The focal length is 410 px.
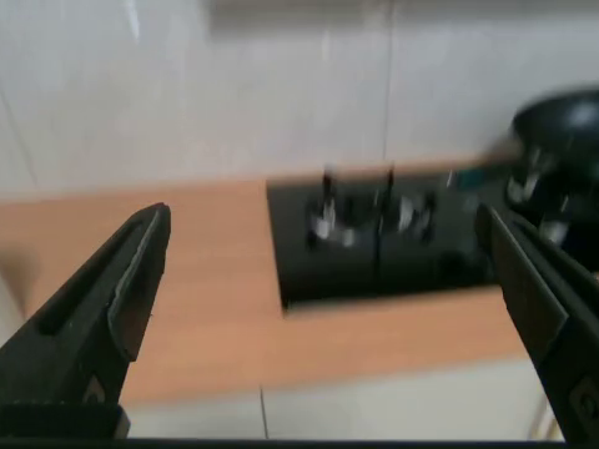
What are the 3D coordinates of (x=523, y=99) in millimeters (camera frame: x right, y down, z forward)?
(487, -273, 885)

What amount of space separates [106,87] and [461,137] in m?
0.744

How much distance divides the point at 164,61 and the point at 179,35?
5.5 cm

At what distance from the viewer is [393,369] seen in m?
0.445

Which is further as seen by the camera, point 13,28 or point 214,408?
point 13,28

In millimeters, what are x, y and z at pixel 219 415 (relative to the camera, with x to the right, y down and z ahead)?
(-87, 207, 437)

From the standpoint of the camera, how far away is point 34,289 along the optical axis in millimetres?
608

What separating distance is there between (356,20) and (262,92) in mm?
221

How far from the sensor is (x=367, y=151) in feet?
2.948

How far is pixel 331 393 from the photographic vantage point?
0.446 meters

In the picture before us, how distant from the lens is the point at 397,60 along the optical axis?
809 millimetres

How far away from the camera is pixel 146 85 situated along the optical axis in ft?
2.522

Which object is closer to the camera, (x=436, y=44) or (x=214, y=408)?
(x=214, y=408)

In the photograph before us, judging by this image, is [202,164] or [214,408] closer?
[214,408]

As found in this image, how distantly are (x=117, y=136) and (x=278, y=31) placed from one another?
37.8cm

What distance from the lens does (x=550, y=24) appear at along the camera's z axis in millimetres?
814

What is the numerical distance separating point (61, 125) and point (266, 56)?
1.380ft

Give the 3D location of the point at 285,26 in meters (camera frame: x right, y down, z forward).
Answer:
(-0.027, -0.366, 0.749)

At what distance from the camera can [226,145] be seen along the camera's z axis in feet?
2.788

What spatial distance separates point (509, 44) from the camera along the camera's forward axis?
2.708 ft

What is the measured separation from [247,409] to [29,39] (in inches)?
28.49
